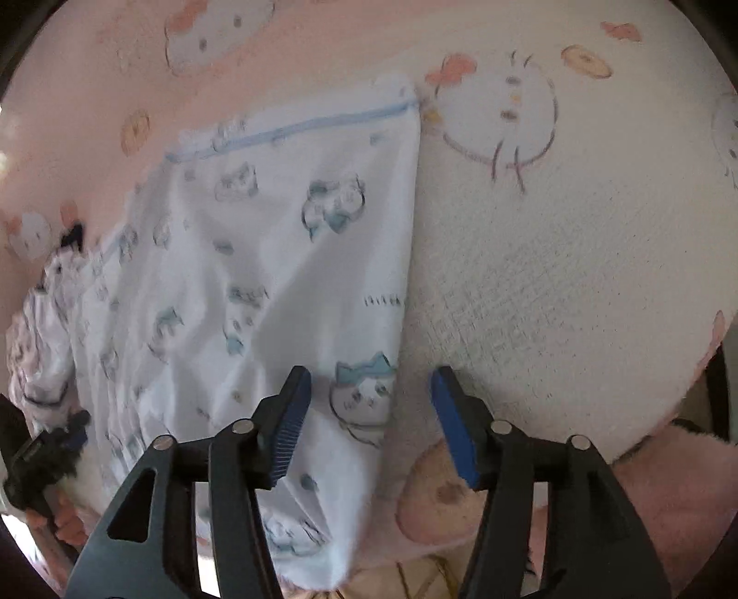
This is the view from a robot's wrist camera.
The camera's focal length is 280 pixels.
What distance separates the spot at 564,254 from the spot at 248,505?
A. 6.0 inches
B. 51.9 inches
C. 25.2 inches
D. 12.3 inches
A. 6.0 inches
Which of the spot at 248,505 or the spot at 564,254 is the shorter distance from the camera?
A. the spot at 248,505
B. the spot at 564,254
A. the spot at 248,505
Say the depth of the spot at 439,357.
A. 4.7 inches
B. 8.0 inches
A. 4.7 inches
Depth estimate for the spot at 431,190, please.
A. 1.8 inches
B. 3.1 inches
C. 5.1 inches
D. 8.6 inches
C. 5.1 inches
Which is nearest the camera out of the spot at 224,243 and the spot at 516,315?
A. the spot at 224,243
B. the spot at 516,315
B. the spot at 516,315
Distance of the spot at 404,380 from the lens?
A. 4.8 inches
B. 2.5 inches
C. 1.3 inches
A. 4.8 inches
